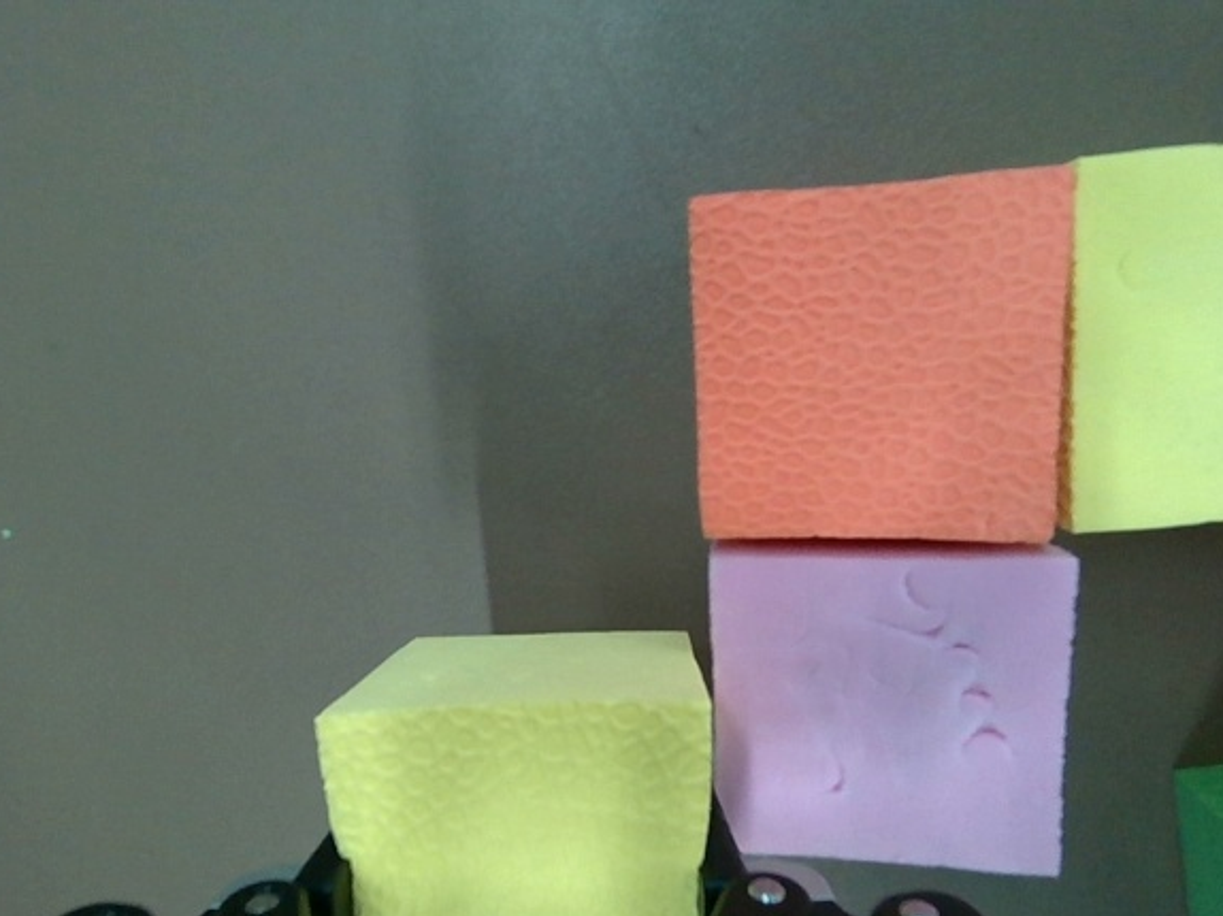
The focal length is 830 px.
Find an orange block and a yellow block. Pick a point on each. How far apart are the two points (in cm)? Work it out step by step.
Orange block: at (881, 320), depth ≈ 13.7 cm
Yellow block: at (1170, 243), depth ≈ 12.8 cm
Gap in the image plane ≈ 4.4 cm
Depth gap = 13.7 − 12.8 = 0.9 cm
Distance = √(gap in the image plane² + depth gap²) = √(4.4² + 0.9²) = 4.5 cm
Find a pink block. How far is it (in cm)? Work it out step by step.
Location: (891, 680)
Opposite edges: (885, 861), (894, 546)
Apparent span = √((894 − 885)² + (861 − 546)²) = 315 px
Physical span ≈ 6.1 cm
Depth = focal length × physical span / apparent span = 830 × 6.1 / 315 = 16.1 cm
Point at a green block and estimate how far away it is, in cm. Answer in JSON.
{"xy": [1221, 799], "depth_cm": 18.6}
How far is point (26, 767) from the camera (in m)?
0.27
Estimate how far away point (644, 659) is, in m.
0.15
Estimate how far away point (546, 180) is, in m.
0.20
